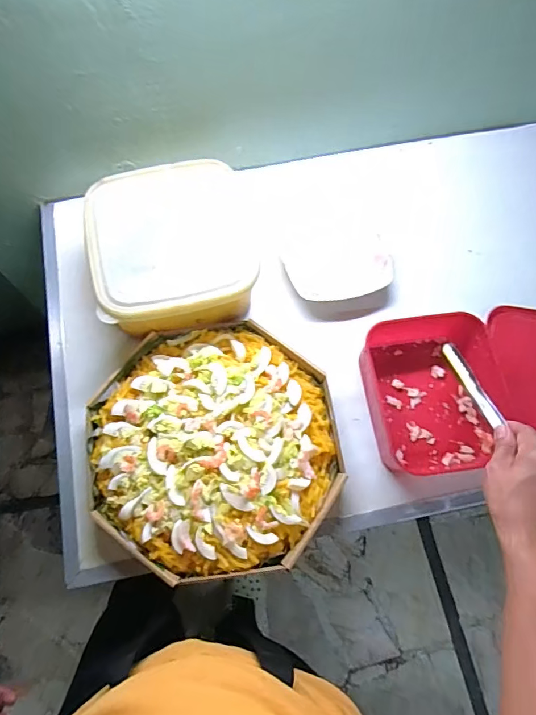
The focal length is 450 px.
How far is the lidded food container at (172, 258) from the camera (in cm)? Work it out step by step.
Endpoints: (85, 247), (259, 247)
Physical span ≈ 24.0 cm
Apparent span = 259 - 85 = 174 px
Depth = focal length × physical span / apparent span = 450 × 24.0 / 174 = 62.1 cm
